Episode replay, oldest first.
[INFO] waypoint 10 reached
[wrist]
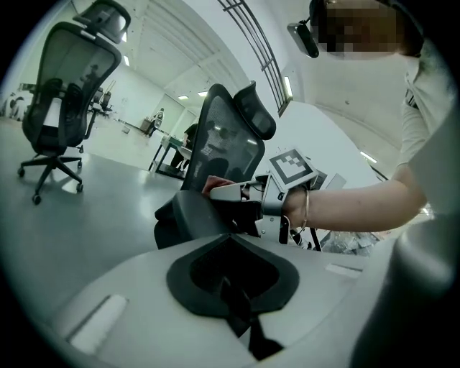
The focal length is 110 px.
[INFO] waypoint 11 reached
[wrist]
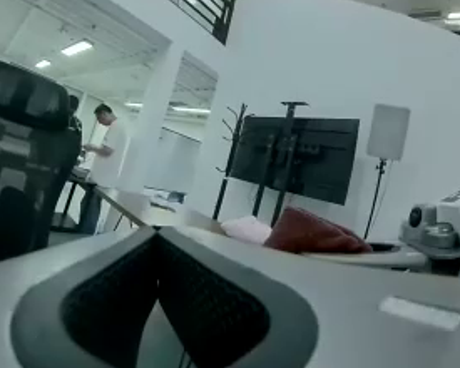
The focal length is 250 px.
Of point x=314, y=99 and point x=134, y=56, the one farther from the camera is point x=134, y=56.
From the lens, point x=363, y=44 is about 90 inches away.
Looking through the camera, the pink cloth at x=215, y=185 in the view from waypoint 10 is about 9 inches away.
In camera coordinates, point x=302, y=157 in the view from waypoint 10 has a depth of 6 inches.
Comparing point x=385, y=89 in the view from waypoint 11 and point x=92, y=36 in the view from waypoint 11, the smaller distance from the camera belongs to point x=385, y=89 in the view from waypoint 11.
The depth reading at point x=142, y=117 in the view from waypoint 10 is 161 inches.
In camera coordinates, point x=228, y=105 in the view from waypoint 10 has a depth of 15 inches.
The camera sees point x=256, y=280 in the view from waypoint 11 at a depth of 3 inches.
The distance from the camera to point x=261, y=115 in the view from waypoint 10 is 20 inches.
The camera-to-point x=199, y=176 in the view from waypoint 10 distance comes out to 15 inches.
